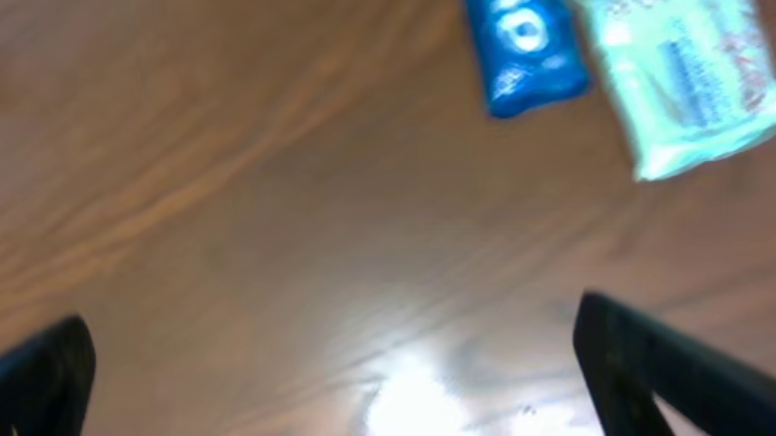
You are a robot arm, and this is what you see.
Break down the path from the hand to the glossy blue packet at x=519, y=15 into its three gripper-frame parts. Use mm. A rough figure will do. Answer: 116 millimeters to the right / 36 millimeters up / 220 millimeters forward.
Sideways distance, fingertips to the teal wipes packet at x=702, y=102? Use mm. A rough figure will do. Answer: 216 millimeters to the right.
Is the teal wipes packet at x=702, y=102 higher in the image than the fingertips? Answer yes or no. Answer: Yes.
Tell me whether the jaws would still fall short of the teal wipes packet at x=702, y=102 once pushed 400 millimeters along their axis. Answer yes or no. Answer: No.
